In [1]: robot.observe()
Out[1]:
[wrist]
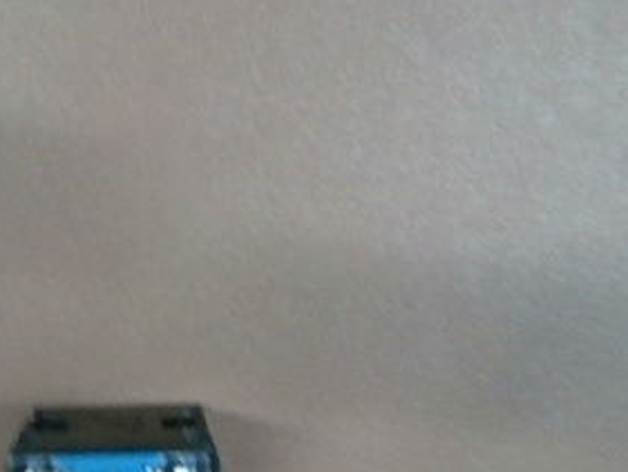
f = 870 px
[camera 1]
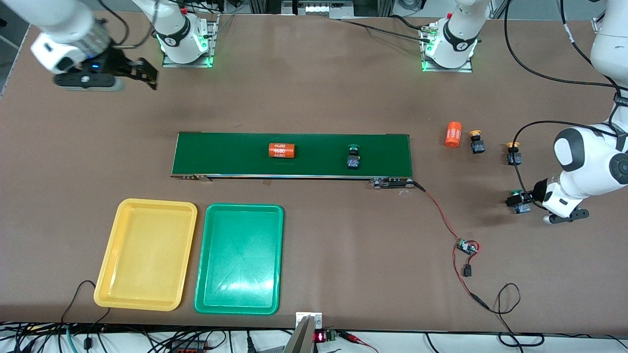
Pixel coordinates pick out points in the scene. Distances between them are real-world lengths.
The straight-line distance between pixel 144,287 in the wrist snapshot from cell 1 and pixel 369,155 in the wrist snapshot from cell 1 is 4.8 centimeters.
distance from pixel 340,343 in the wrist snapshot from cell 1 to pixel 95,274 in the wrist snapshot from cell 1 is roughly 4.8 centimeters
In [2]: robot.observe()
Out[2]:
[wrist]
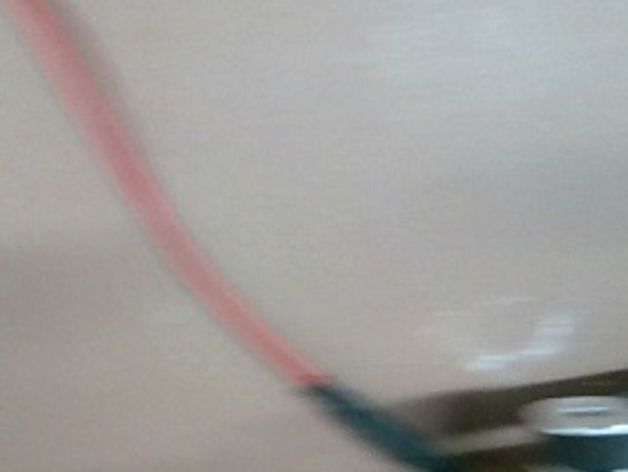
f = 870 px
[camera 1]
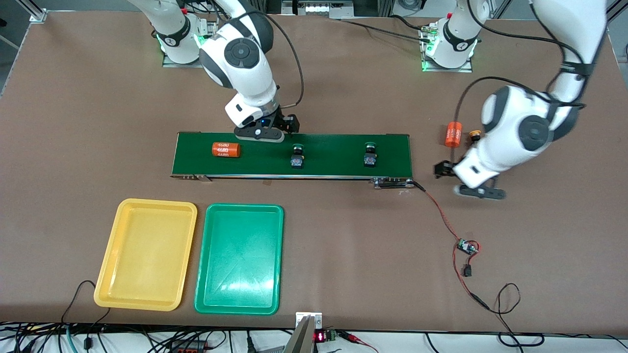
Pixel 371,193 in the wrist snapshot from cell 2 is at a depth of 28.4 centimeters.
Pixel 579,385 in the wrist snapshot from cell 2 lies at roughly 30.5 centimeters from the camera.
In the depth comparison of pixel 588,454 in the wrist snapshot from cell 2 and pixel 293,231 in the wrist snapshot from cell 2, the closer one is pixel 588,454 in the wrist snapshot from cell 2.
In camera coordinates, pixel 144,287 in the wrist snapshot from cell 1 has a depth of 15.8 centimeters.
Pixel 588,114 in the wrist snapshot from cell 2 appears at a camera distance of 29.5 centimeters.
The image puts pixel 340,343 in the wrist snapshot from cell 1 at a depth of 16.6 centimeters.
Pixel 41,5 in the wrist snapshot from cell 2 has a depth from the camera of 25.8 centimeters.
